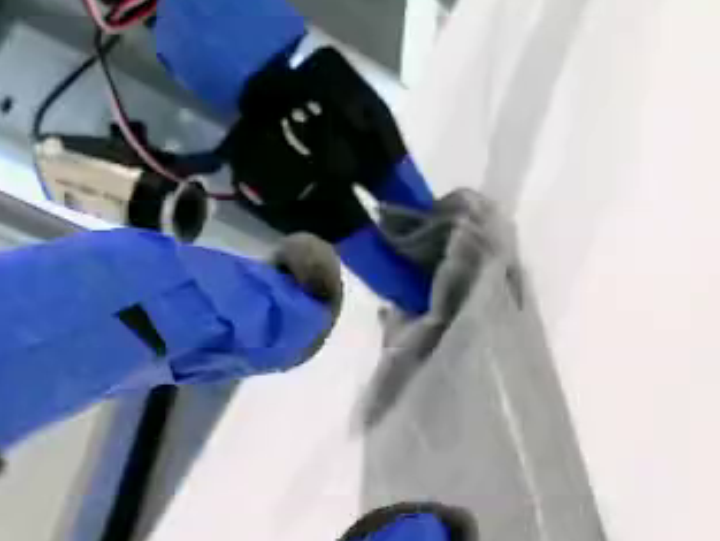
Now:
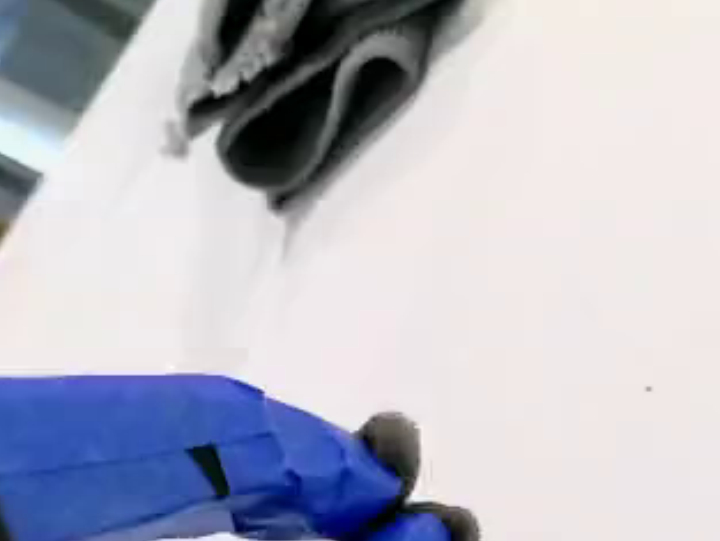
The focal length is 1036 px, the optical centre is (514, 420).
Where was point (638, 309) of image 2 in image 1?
out of view
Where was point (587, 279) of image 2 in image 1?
out of view
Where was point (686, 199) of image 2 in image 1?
out of view
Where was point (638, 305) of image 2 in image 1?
out of view
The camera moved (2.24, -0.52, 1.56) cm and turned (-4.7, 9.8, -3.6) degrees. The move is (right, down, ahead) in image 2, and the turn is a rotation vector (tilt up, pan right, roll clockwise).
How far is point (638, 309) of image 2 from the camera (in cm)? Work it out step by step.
Same point in image 1: out of view, so can't triangulate
Depth by eye ≈ 19.2 cm
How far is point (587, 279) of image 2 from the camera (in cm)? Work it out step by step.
Same point in image 1: out of view, so can't triangulate
Depth by eye ≈ 20.8 cm
